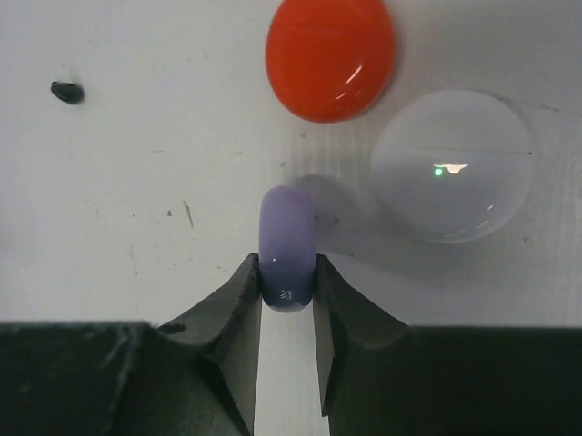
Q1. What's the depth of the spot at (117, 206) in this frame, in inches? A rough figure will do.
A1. 9 inches

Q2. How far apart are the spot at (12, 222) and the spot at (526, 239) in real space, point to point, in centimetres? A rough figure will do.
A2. 42 centimetres

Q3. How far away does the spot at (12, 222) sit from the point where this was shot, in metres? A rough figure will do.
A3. 0.34 metres

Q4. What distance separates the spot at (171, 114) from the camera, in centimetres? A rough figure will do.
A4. 20 centimetres

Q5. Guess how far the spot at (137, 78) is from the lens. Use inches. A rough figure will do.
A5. 8 inches

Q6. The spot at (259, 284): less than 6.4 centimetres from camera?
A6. no

